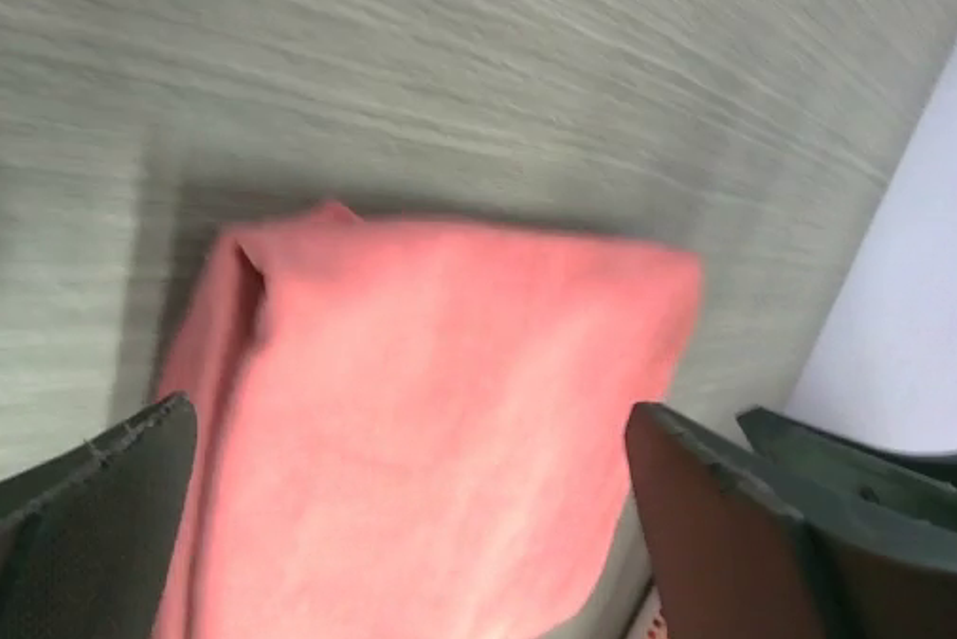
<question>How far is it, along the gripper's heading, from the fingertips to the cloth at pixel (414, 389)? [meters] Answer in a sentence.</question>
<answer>That'd be 0.051 m.</answer>
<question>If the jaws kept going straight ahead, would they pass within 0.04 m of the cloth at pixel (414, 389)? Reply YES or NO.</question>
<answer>NO</answer>
